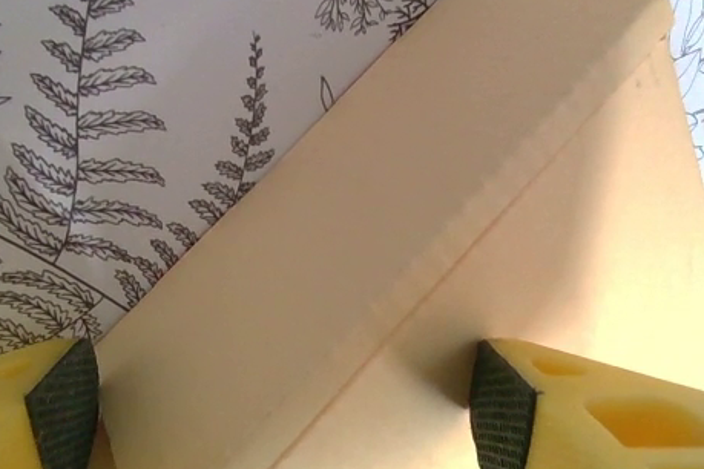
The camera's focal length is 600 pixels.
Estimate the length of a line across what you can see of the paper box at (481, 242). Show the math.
True span ~ 10.6 cm
Edges: (125, 319), (703, 195)
Apparent span = sqrt((703 - 125)**2 + (319 - 195)**2) = 591 px
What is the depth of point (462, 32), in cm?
10.3
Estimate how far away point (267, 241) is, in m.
0.095
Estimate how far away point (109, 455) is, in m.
0.085
